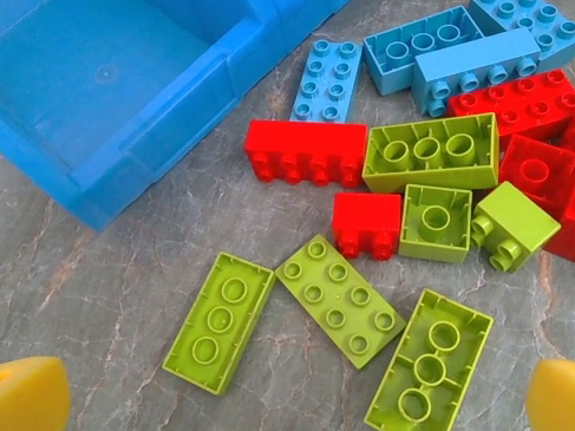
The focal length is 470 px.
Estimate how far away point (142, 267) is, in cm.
26.2
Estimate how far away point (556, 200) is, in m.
0.216
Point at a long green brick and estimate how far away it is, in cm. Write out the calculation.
Position in the image: (206, 353)
Opposite edges: (192, 381), (250, 262)
Span in the image = √((250 − 192)² + (381 − 262)²) = 132 px
Physical span ≈ 6.4 cm
Depth = focal length × physical span / span in the image = 470 × 6.4 / 132 = 22.8 cm
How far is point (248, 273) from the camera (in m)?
0.242
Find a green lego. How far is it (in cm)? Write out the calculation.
Position in the image: (418, 398)
Opposite edges: (392, 358), (465, 390)
Span in the image = √((465 − 392)² + (390 − 358)²) = 80 px
Physical span ≈ 3.2 cm
Depth = focal length × physical span / span in the image = 470 × 3.2 / 80 = 18.8 cm
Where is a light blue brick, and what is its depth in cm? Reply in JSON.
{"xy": [487, 61], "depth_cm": 24.7}
